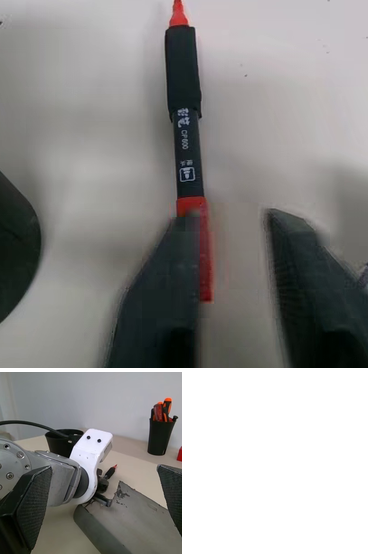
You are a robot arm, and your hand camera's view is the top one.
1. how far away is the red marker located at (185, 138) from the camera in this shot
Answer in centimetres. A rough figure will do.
Maybe 12 centimetres.
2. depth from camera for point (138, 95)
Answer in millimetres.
The depth is 148 millimetres.
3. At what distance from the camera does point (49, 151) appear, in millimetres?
Maybe 139 millimetres.
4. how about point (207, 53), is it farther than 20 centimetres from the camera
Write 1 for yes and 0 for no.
0
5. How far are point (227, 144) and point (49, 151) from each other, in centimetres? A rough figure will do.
Estimated: 7 centimetres.
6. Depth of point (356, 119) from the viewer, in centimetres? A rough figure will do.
13 centimetres from the camera.
